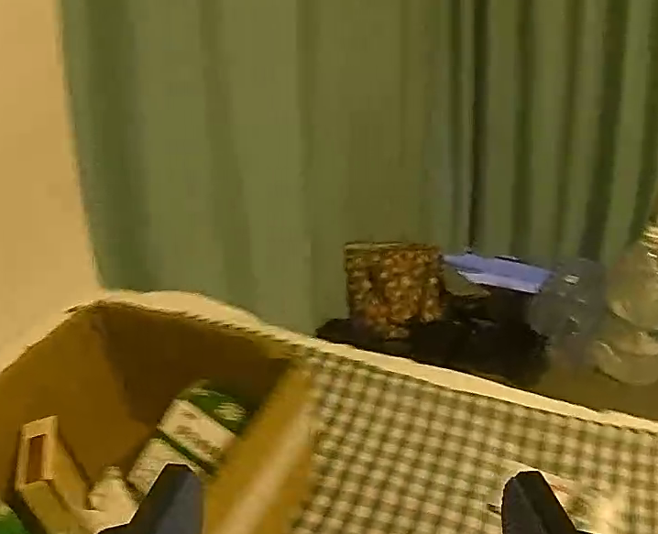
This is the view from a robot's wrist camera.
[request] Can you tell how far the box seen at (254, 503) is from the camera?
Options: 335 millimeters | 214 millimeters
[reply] 335 millimeters
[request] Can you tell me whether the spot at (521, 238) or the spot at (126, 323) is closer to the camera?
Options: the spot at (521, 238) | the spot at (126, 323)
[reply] the spot at (126, 323)
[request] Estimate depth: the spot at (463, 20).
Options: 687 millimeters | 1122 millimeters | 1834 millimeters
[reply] 1834 millimeters
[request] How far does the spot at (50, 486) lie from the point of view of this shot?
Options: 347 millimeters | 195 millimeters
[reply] 347 millimeters
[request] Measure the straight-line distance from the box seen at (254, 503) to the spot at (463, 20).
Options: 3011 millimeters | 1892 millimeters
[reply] 1892 millimeters
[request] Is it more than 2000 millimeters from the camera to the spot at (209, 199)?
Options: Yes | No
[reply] No
